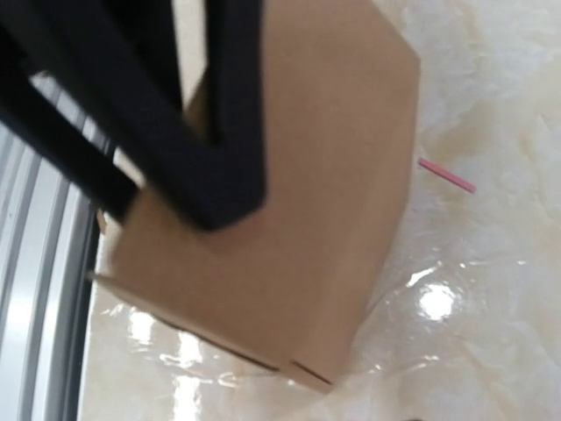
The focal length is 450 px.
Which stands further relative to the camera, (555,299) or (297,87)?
(555,299)

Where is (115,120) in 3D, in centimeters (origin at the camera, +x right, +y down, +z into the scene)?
(-2.7, -1.5, 7.1)

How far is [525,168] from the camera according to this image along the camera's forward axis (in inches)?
9.23

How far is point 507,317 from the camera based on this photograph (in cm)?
20.6

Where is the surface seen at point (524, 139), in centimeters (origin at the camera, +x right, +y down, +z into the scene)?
(14.6, -4.2, 24.2)

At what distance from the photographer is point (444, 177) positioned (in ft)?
0.789

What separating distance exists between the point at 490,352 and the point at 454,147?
0.115 meters

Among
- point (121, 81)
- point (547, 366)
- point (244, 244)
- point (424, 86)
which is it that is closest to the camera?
point (121, 81)

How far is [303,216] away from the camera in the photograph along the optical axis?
12.4 centimetres

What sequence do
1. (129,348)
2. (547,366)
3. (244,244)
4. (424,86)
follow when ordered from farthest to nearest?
(424,86), (129,348), (547,366), (244,244)

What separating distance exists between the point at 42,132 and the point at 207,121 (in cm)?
4.1

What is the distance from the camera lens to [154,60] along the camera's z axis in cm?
11.5

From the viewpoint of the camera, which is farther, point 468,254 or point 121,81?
point 468,254

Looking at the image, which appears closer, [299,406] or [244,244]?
[244,244]

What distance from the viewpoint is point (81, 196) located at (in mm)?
276

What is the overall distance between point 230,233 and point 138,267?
2.4cm

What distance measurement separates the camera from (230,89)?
0.084 metres

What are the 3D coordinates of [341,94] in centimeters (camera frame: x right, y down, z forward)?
(1.9, -3.5, 12.9)

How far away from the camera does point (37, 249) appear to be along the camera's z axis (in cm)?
26.4

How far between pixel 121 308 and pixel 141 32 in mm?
170

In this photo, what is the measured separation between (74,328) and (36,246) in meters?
0.060

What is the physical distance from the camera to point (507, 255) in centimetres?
21.8

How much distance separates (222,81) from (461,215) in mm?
186
